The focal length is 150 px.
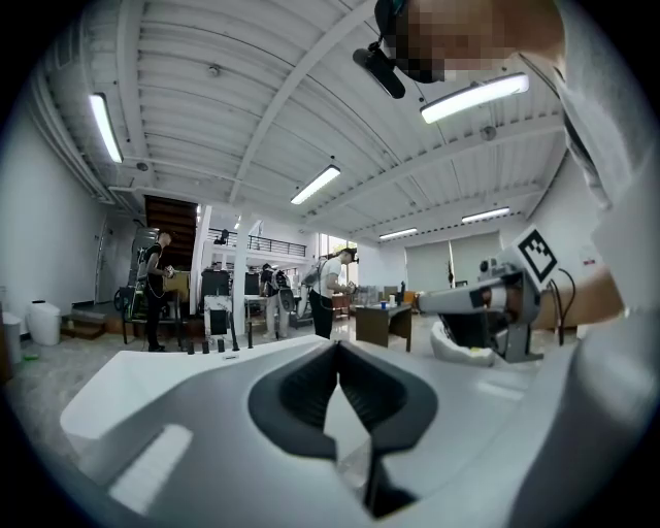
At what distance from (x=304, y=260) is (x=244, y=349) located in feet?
15.340

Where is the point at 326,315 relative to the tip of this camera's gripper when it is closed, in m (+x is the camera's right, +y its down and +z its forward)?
(-0.100, 0.601, 1.772)

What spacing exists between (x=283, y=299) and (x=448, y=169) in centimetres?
351.9

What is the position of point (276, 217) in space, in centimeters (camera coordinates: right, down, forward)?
(-131.1, -105.2, 340.2)

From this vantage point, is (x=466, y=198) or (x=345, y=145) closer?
(x=345, y=145)

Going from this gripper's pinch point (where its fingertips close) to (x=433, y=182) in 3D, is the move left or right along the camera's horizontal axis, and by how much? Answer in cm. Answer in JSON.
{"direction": "right", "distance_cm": 181.5}

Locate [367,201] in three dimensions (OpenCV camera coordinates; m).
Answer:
(0.733, -1.324, 3.212)

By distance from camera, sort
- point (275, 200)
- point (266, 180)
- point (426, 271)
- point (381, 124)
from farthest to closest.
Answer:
point (426, 271)
point (275, 200)
point (266, 180)
point (381, 124)

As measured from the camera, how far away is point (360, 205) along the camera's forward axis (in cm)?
338.6

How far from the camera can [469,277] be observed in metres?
3.967

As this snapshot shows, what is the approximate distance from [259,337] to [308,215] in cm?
289.4

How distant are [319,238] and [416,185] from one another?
350.5cm

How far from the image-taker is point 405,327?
2.059 metres

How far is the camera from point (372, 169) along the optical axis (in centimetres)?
222.9

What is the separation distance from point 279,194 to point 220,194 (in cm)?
121.9

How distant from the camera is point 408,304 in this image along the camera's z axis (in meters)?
2.024

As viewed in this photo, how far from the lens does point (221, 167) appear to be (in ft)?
6.370

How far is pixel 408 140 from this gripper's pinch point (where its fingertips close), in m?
2.422

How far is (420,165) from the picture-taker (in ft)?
6.003

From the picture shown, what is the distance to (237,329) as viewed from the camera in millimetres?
2533

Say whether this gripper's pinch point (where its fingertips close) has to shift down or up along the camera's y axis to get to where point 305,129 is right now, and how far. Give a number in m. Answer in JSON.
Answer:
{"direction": "up", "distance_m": 1.640}

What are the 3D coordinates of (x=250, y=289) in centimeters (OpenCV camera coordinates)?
(-177.2, 56.7, 305.0)

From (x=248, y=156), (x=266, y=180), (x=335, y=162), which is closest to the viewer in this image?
(x=248, y=156)

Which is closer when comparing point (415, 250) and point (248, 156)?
point (248, 156)

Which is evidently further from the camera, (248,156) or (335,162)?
(335,162)

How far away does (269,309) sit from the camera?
2.568 m

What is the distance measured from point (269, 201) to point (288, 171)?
1.114 m
